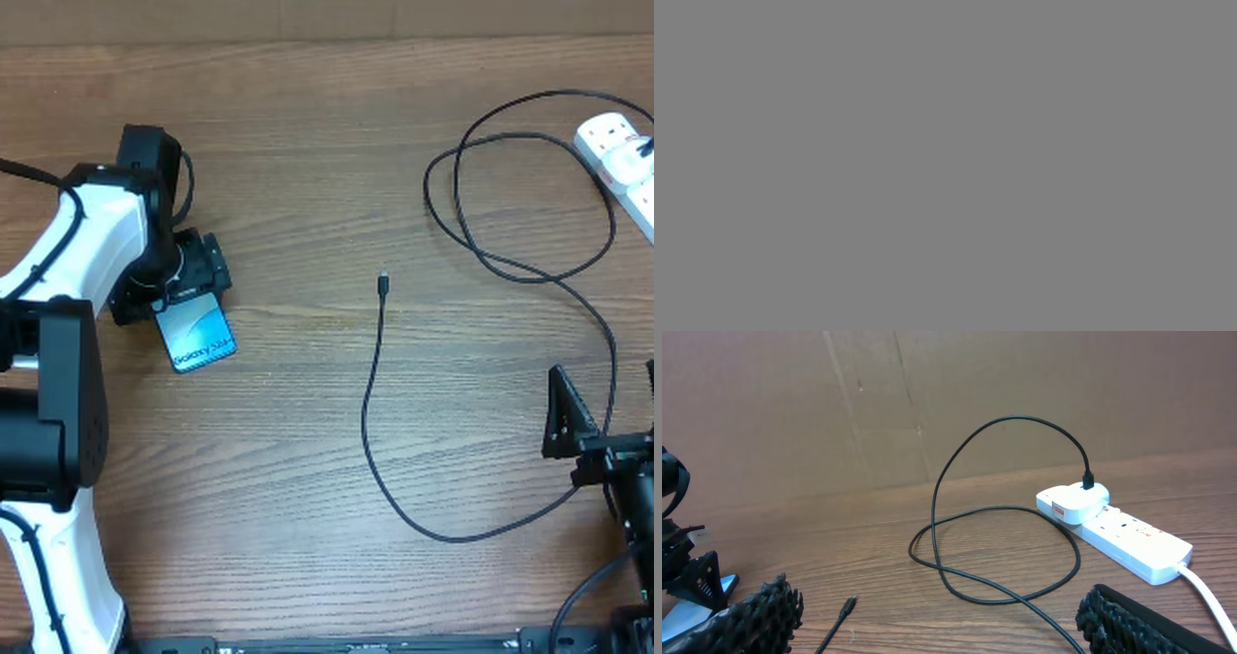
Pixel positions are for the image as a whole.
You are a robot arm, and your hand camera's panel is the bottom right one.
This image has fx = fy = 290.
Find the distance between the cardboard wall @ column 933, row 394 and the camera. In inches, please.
roughly 23.0 in
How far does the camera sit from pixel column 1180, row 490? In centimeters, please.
roughly 43.9 cm
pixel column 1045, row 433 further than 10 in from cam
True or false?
true
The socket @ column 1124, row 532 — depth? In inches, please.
roughly 13.4 in
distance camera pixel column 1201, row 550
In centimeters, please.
roughly 32.6 cm
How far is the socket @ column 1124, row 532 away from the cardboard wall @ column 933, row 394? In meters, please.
roughly 0.419 m
